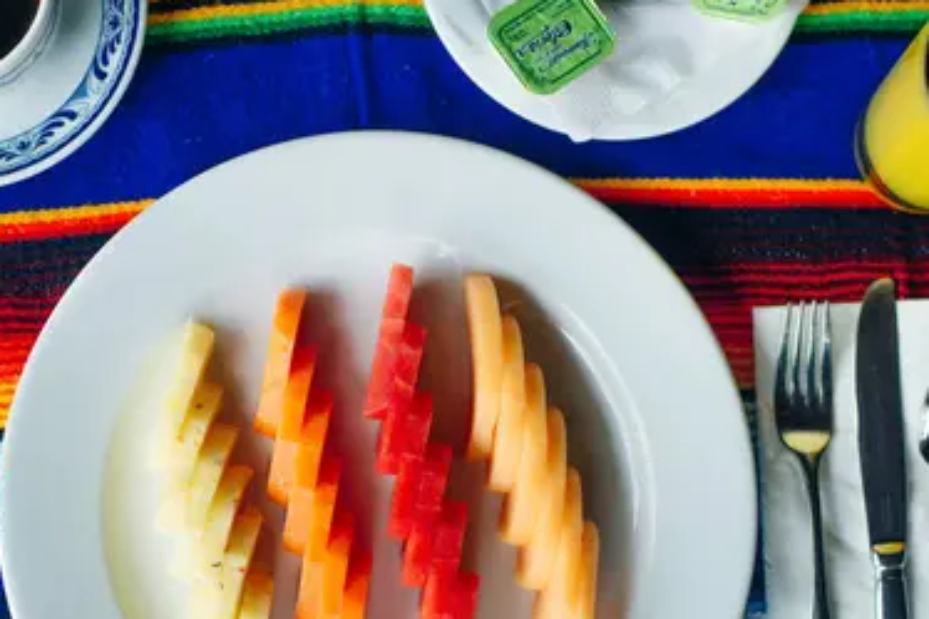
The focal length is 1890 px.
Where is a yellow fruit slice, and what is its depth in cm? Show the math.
Location: (483, 361)
Endpoints: (483, 274), (485, 458)
Size in pixels = √((485 − 483)² + (458 − 274)²) = 184 px
Physical size ≈ 7.6 cm
Depth = focal length × physical size ÷ size in pixels = 1890 × 7.6 ÷ 184 = 78.1 cm
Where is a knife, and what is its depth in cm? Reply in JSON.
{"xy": [888, 513], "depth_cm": 79.1}
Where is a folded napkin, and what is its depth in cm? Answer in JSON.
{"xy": [850, 548], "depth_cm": 80.1}
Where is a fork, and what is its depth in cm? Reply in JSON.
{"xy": [811, 448], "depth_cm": 79.7}
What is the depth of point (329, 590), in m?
0.78
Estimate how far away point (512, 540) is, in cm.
79.7
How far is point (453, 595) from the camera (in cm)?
78.1
